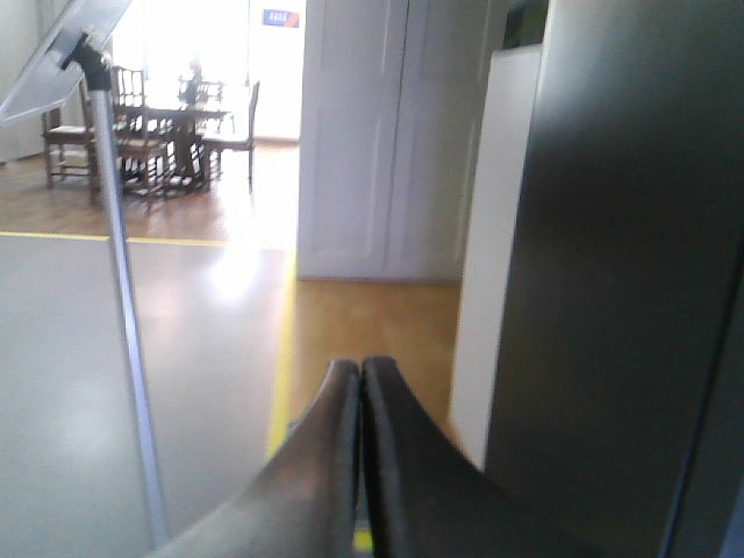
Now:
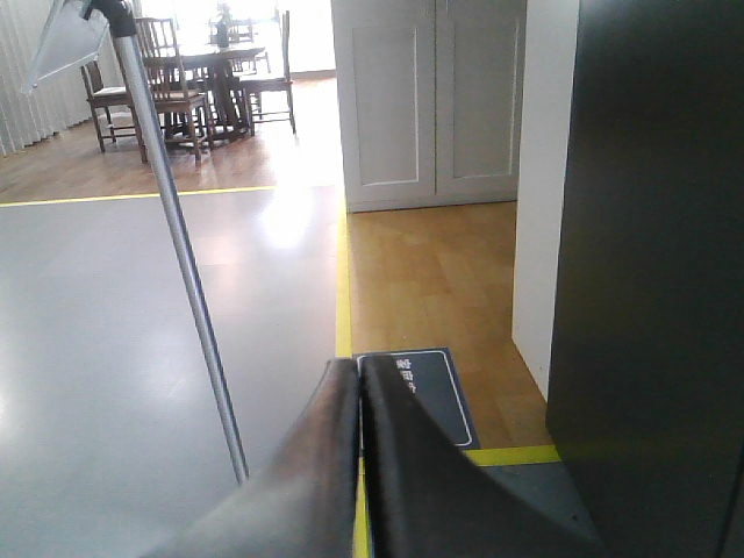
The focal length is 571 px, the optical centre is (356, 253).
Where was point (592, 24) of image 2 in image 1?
[543, 133]
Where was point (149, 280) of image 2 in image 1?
[82, 326]
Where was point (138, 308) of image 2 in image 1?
[66, 355]
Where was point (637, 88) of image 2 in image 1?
[580, 195]
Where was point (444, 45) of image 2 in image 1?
[405, 131]
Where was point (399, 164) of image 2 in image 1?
[352, 236]
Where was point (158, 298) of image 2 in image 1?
[89, 345]
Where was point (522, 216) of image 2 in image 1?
[466, 299]
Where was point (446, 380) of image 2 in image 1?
hidden
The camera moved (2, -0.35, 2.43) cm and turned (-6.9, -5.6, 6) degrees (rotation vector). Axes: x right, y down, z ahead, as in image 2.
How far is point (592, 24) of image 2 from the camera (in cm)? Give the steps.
Same point in image 1: (543, 133)
Lens distortion: small
Corrected for the turn = (543, 133) rotated by (6.9, 5.6, -6) degrees = (597, 29)
Disparity in x = 597 - 592 = 5 px, too small to triangulate
Estimated depth ~ 94.7 cm
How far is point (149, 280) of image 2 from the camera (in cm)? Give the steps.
Same point in image 1: (82, 326)
Lens distortion: small
Corrected for the turn = (82, 326) rotated by (6.9, 5.6, -6) degrees = (155, 279)
Disparity in x = 155 - 149 = 6 px, too small to triangulate
Estimated depth ~ 221.9 cm
